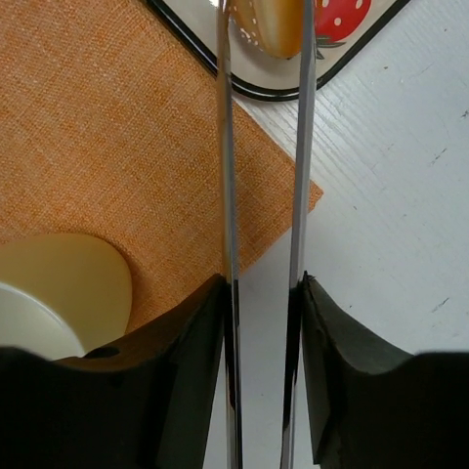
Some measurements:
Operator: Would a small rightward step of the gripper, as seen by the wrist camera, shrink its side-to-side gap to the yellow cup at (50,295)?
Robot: no
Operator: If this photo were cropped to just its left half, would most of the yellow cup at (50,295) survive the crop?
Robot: yes
